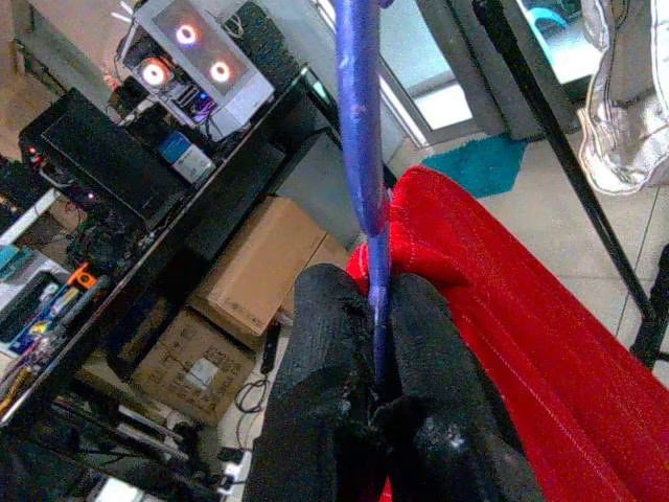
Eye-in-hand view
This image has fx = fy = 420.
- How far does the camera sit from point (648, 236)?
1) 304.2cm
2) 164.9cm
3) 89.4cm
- 3
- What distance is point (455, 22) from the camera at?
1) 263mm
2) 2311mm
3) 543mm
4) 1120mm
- 4
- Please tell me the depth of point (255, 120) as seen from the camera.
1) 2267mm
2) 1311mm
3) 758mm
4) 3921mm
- 2
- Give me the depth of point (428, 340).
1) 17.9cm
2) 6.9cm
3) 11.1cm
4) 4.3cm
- 2
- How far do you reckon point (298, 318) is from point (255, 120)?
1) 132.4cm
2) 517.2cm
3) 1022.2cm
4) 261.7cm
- 1
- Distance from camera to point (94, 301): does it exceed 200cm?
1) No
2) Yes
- 1
